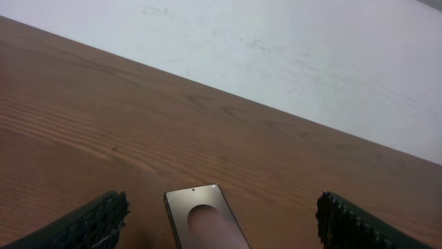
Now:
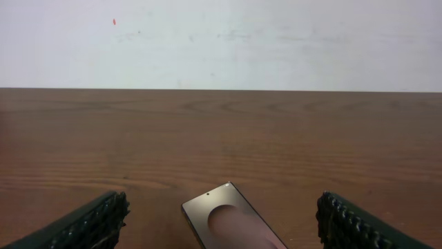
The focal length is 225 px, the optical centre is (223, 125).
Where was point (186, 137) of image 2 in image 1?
[183, 128]
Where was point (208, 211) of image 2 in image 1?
[190, 207]
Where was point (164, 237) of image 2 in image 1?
[141, 220]
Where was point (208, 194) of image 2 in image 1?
[193, 189]
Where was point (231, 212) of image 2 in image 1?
[212, 214]
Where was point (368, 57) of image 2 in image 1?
[369, 105]
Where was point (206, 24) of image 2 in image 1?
[233, 26]
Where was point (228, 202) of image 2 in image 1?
[211, 203]
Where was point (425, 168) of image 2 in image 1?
[394, 223]
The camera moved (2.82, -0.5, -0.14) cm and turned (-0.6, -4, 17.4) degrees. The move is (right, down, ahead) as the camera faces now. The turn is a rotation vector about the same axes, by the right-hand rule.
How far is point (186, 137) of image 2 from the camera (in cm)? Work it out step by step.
In image 1: (183, 128)
Lens distortion: small
With the camera's turn undone = (183, 128) rotated by (0.6, 4, -17.4) degrees = (201, 135)
Disparity in x = 201 - 186 = 15 px
Pixels from centre = 201 - 223 = -22 px
Depth = (focal length * move right - pixels from centre * move ahead) / disparity = (225 * 2.82 - (-22) * (-0.14)) / 15 = (634.5 - 3.08) / 15 = 631.42 / 15 = 42.1 cm
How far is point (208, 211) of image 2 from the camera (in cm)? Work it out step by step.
In image 1: (190, 207)
Lens distortion: small
With the camera's turn undone = (190, 207) rotated by (0.6, 4, -17.4) degrees = (231, 208)
Disparity in x = 231 - 208 = 23 px
Pixels from centre = 231 - 223 = 8 px
Depth = (focal length * move right - pixels from centre * move ahead) / disparity = (225 * 2.82 - 8 * (-0.14)) / 23 = (634.5 - (-1.12)) / 23 = 635.62 / 23 = 27.6 cm
